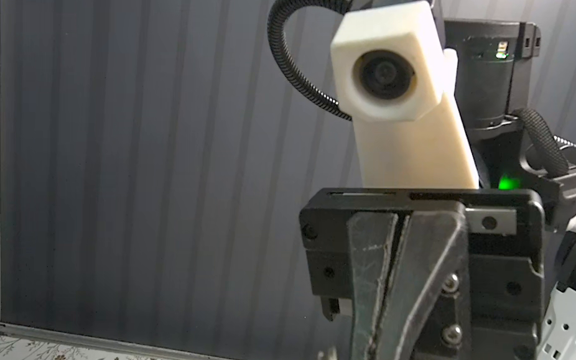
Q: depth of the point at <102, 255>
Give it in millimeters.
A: 764
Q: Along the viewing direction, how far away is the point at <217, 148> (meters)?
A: 0.696
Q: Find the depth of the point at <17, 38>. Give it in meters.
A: 0.670
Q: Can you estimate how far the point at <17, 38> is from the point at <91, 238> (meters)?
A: 0.312
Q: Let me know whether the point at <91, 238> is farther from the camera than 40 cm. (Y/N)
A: Y
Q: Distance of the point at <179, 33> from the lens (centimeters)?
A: 64.9
